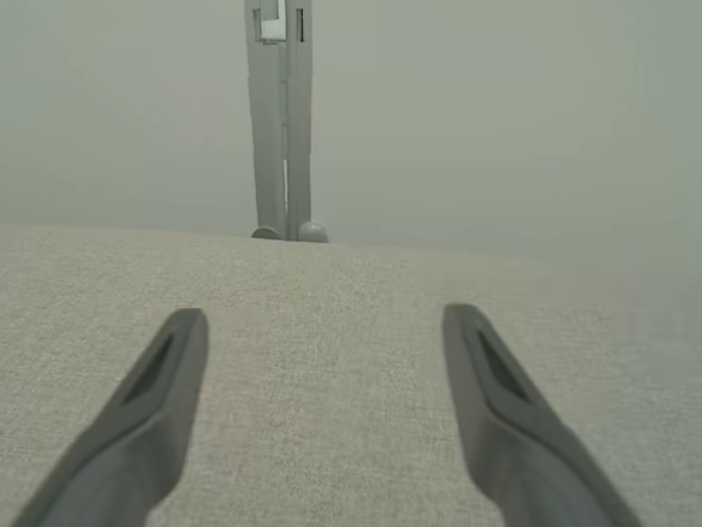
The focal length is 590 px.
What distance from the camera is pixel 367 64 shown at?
541mm

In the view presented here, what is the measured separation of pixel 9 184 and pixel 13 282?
337 millimetres

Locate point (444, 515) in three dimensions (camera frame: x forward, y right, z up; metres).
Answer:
(0.237, 0.037, -0.101)

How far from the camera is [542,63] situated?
1.712 feet

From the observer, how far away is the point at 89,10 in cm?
55.7

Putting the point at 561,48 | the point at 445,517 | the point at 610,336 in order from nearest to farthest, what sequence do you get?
the point at 445,517
the point at 610,336
the point at 561,48

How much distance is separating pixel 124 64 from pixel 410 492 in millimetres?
507

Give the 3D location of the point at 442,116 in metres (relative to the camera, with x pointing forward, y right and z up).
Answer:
(0.551, 0.083, 0.134)

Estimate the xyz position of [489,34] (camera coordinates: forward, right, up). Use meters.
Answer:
(0.517, 0.117, 0.195)

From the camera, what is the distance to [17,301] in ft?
1.18

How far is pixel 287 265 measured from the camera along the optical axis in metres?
0.41

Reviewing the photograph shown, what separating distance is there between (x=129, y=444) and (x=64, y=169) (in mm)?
641

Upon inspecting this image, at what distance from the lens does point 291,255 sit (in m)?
0.42

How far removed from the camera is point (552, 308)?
377mm

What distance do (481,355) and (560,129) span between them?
0.49 m

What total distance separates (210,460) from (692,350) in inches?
10.85

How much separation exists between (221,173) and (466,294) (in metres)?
0.32

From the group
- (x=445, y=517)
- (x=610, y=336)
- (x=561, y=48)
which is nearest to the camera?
(x=445, y=517)

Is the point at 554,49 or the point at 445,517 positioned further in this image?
the point at 554,49

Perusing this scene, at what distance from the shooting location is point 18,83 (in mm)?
601

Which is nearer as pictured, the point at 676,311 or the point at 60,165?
the point at 676,311

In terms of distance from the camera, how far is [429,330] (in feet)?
1.14

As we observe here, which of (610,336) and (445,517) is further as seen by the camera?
(610,336)
